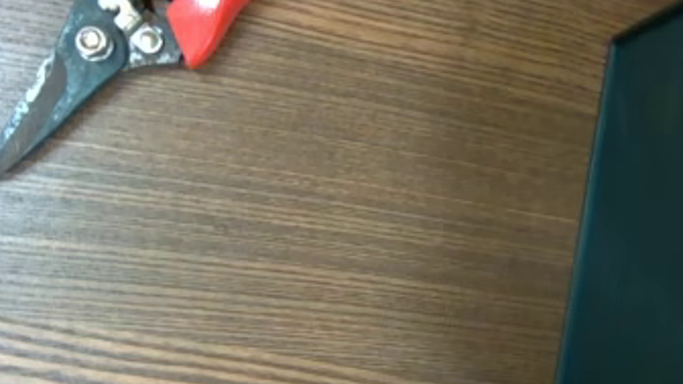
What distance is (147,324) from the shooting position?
24.0 cm

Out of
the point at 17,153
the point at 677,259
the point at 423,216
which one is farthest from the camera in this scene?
the point at 423,216

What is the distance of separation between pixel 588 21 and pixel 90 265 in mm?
218

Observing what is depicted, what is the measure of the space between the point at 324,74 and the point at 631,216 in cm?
12.6

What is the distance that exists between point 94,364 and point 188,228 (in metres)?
0.06

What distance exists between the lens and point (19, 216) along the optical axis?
237 millimetres

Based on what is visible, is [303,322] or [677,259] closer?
[677,259]

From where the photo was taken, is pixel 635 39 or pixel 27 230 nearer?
pixel 27 230

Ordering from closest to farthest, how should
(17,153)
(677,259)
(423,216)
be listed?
(677,259)
(17,153)
(423,216)

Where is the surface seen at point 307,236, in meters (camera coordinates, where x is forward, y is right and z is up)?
(0.251, -0.012, -0.017)

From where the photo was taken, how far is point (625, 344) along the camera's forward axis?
0.22 metres

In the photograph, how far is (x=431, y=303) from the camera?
10.09 inches

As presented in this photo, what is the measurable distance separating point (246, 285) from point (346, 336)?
0.139 feet

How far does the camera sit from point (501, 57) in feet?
0.88

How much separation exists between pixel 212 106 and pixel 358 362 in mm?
111

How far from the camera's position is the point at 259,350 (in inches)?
9.67

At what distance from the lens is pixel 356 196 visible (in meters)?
0.26

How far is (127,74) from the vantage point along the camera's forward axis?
0.804 ft

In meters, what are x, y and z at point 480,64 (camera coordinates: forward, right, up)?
(0.266, 0.056, 0.051)

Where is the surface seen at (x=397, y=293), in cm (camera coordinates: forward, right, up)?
(25.5, 2.2, -4.0)

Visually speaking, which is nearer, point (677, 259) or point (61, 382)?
point (677, 259)

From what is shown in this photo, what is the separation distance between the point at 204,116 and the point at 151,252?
5.3 centimetres

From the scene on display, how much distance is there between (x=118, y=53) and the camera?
23.5 cm
